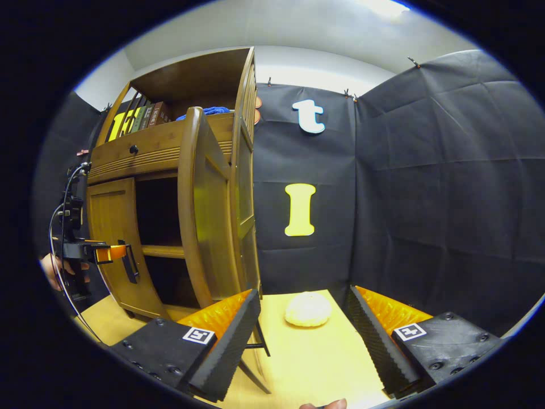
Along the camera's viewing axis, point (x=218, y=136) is 0.39 m out.
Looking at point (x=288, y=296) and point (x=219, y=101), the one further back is point (x=219, y=101).
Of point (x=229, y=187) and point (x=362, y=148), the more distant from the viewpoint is point (x=362, y=148).
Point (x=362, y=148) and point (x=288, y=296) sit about 1.02 m from each other.
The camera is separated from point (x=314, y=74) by 1.06 m.
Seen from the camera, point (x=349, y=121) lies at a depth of 1.05 m.
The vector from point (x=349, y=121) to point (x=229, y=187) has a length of 1.10 m.
